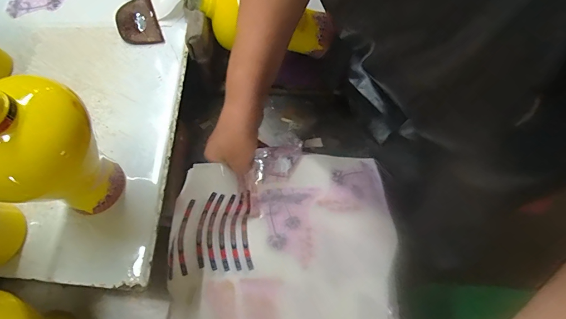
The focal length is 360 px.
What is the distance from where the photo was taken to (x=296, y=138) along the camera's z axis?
19.65 inches

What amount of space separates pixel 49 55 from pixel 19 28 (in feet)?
0.258

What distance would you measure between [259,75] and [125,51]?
21.0 cm

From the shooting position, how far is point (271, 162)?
507 millimetres

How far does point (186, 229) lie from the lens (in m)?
0.473

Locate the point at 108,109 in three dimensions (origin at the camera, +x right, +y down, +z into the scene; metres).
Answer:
(-0.224, -0.064, 0.435)

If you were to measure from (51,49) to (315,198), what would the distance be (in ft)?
1.414

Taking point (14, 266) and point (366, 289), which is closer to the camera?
point (14, 266)

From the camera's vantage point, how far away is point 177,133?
0.439 m

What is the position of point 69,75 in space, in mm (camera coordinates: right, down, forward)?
(-290, -114, 448)

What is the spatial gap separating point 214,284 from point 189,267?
40mm

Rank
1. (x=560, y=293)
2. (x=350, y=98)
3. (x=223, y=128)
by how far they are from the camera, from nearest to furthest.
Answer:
(x=560, y=293)
(x=223, y=128)
(x=350, y=98)

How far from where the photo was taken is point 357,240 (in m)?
0.522

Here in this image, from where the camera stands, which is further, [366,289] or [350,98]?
[350,98]

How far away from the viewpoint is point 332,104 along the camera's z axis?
0.599 meters

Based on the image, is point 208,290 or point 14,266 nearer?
point 14,266

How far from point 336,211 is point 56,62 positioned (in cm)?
44.3

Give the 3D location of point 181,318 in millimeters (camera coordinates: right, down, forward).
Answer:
(-132, 202, 466)

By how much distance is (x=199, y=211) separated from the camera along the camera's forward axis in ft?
1.545

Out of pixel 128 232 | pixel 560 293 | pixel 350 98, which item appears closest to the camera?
pixel 560 293

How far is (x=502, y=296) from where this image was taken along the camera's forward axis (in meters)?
0.771

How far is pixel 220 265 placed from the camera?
1.613 ft

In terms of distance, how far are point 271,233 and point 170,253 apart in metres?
0.139
